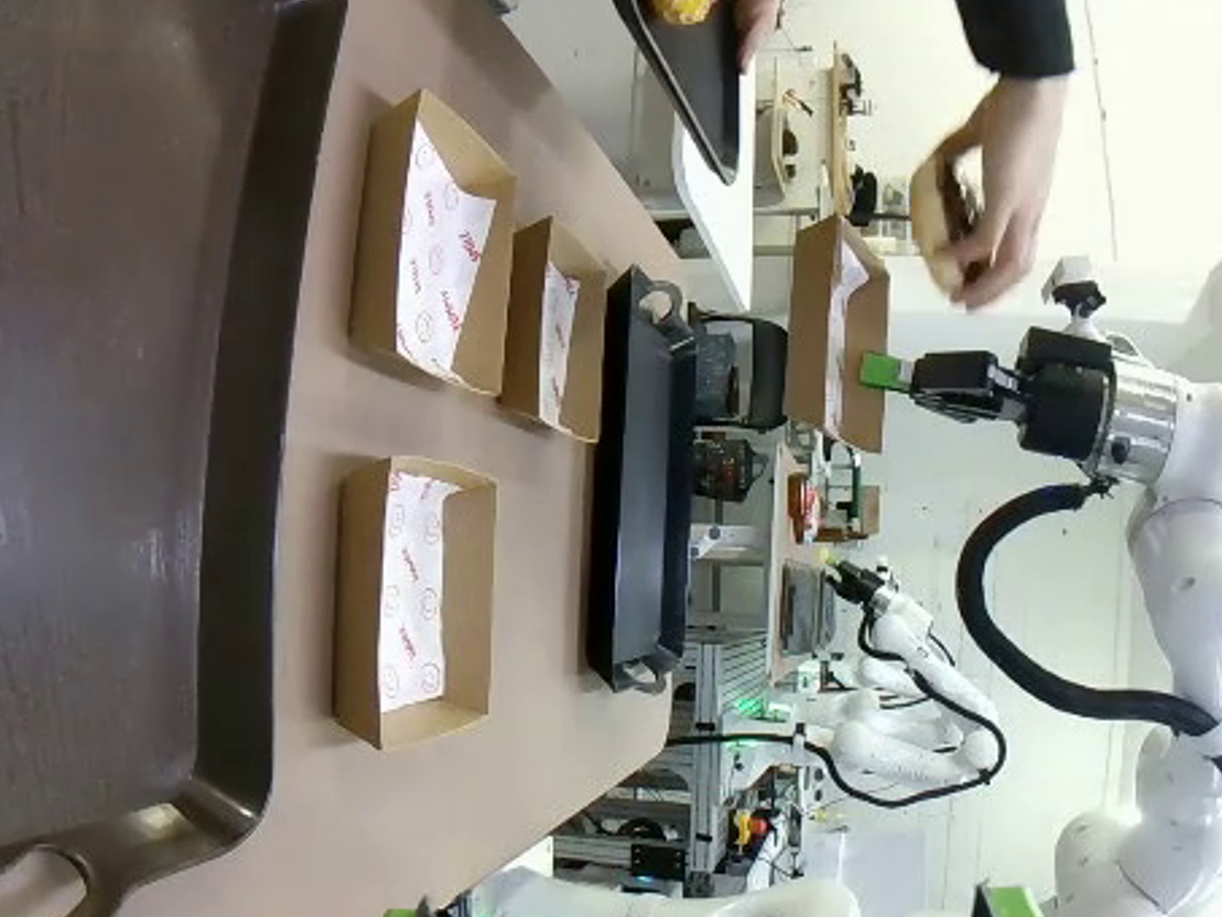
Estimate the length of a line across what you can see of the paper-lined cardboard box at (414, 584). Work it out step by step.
Physical size ≈ 15.7 cm
Edge pixels: (409, 746), (419, 460)
Size in the image = sqrt((419 - 409)^2 + (746 - 460)^2) = 286 px
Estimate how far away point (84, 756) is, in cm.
29.1
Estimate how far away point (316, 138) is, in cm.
35.8
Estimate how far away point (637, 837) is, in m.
2.50
